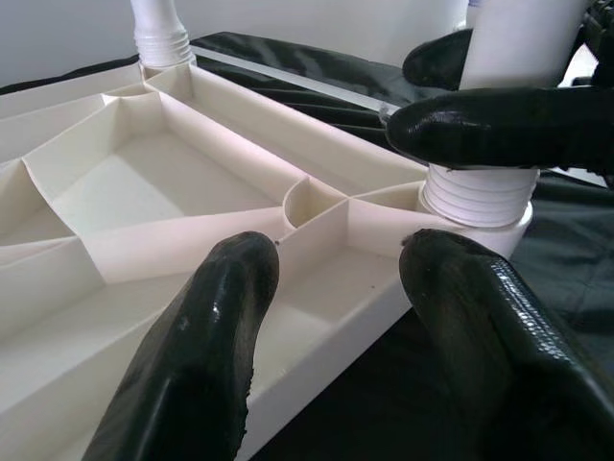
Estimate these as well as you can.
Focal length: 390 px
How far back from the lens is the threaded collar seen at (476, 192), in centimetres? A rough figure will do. The threaded collar seen at (476, 192) sits about 18cm away.
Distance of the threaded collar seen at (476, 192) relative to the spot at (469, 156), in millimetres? They're about 43mm apart.
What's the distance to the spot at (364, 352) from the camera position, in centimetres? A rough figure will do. Roughly 17cm.
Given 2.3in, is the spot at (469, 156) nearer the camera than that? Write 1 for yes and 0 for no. 0
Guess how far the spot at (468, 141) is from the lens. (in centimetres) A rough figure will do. Estimated at 14cm.
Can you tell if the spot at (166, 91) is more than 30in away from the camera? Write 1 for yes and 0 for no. 0
